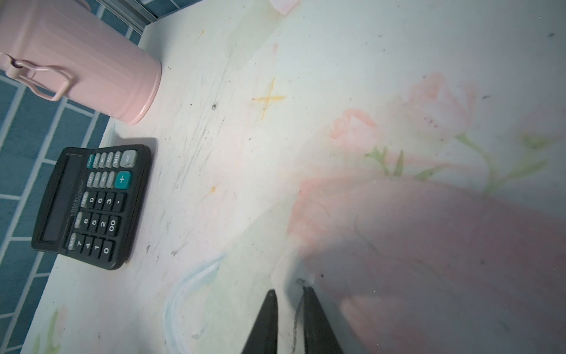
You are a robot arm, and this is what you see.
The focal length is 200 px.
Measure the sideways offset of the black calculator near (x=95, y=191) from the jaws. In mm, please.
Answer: My estimate is 215 millimetres to the left.
